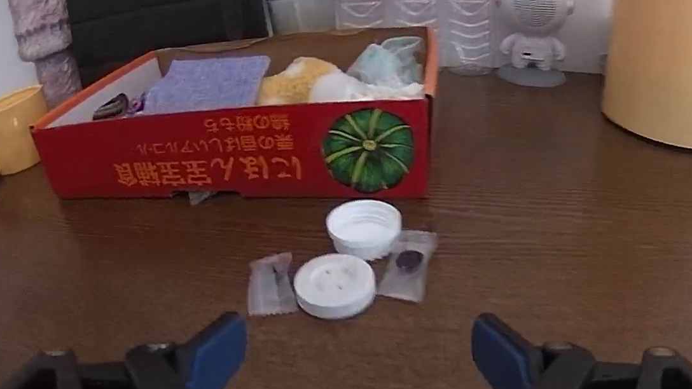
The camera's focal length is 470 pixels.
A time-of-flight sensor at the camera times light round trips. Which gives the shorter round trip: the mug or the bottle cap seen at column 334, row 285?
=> the bottle cap
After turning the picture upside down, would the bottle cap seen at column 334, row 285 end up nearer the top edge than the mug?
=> yes
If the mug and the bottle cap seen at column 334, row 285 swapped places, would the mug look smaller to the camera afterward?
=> no
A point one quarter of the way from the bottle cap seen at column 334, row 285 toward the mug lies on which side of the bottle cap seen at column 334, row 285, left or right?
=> left
